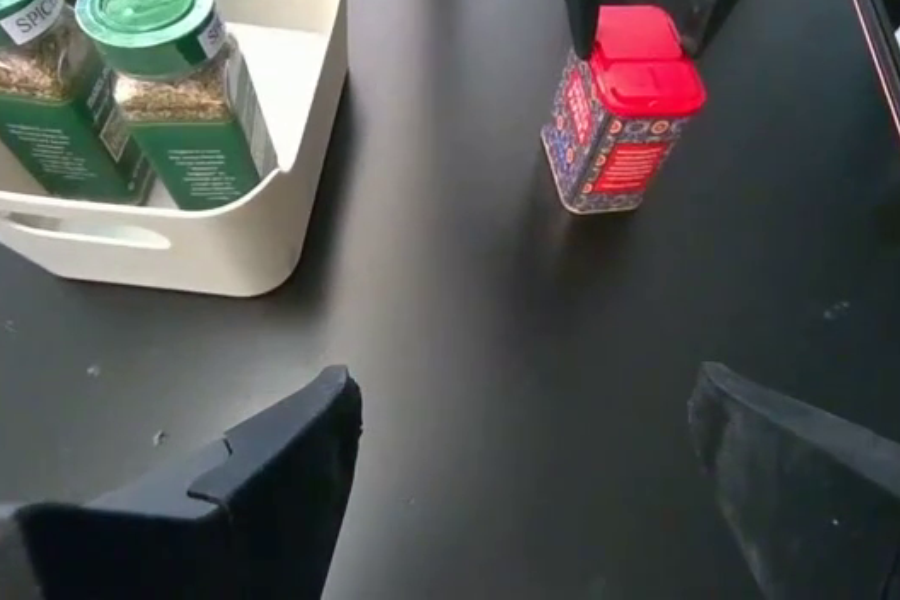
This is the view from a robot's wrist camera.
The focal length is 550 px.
[request] Sharing only one half of the picture, left or right, which half would mostly show the white tray at column 224, row 251?
[reply] left
[request] If you covered the left half of this photo with your hand, would most of the green-lidded jar at column 155, row 29 still be visible?
[reply] no
[request] Relative to the gripper in the camera image, which side does the green-lidded jar at column 155, row 29 occupy, left or right?
[reply] left
